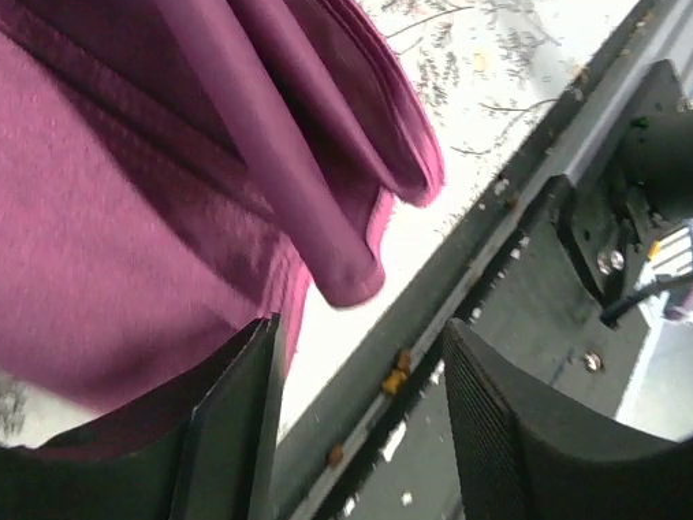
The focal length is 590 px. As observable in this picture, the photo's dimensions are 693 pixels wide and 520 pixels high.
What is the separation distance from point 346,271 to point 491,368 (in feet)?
0.146

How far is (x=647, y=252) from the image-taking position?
0.338 meters

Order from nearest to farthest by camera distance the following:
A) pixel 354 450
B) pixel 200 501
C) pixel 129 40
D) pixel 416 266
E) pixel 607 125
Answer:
pixel 200 501
pixel 129 40
pixel 354 450
pixel 416 266
pixel 607 125

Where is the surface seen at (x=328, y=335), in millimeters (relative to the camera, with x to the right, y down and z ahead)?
(-6, 25, 199)

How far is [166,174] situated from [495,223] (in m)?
0.170

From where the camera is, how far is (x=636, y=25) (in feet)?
1.277

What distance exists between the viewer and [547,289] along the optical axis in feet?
0.925

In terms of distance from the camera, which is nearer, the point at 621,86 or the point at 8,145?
the point at 8,145

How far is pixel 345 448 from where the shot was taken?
20.5 centimetres

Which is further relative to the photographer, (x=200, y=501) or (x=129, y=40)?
(x=129, y=40)

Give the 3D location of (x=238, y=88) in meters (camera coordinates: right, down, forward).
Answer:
(-0.023, -0.037, 0.126)

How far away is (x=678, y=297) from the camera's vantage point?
14.83 inches

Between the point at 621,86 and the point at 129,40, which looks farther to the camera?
the point at 621,86

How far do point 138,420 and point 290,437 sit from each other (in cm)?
10.9

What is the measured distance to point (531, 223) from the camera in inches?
11.16

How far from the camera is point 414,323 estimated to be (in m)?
0.230

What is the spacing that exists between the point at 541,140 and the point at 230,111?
0.780 ft

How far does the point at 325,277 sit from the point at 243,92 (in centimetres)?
4.5

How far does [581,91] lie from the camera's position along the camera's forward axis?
34.4cm

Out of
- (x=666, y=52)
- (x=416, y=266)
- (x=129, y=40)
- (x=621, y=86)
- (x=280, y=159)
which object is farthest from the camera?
(x=666, y=52)

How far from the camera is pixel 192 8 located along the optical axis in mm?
122

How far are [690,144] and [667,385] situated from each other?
0.152 metres

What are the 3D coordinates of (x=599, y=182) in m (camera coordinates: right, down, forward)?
(0.137, -0.042, 0.313)
